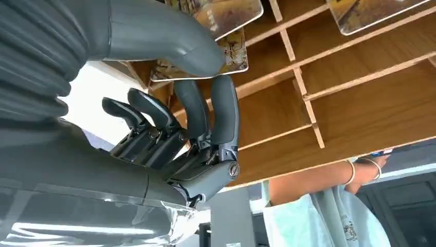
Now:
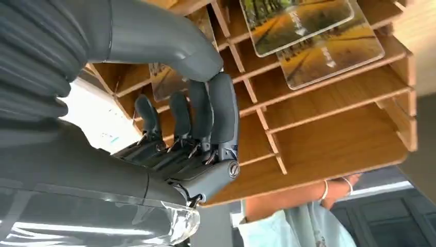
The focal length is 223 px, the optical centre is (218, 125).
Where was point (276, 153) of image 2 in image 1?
[314, 123]
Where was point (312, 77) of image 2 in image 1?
[375, 17]
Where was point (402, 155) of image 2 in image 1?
out of view
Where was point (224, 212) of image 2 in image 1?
[243, 197]
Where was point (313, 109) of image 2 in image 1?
[364, 67]
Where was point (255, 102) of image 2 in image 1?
[293, 60]
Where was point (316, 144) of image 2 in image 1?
[360, 112]
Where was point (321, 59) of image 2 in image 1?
out of view
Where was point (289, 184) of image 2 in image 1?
[330, 159]
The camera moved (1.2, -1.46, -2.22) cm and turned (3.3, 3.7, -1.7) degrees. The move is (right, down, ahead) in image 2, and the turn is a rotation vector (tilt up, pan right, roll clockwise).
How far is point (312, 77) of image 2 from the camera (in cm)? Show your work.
In image 1: (375, 17)
Lens distortion: small
Corrected for the turn = (375, 17) rotated by (-3.3, -3.7, 1.7) degrees = (354, 41)
Parallax in x = 354 - 312 = 42 px
Pixels from centre = 354 - 218 = 136 px
Depth = (focal length * move right - pixels from centre * move ahead) / parallax = (223 * 1.2 - 136 * (-2.22)) / 42 = (267.6 - (-301.92)) / 42 = 569.52 / 42 = 13.6 cm
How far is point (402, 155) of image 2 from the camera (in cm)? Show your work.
In image 1: out of view, so can't triangulate
Estimated depth ≈ 17.4 cm
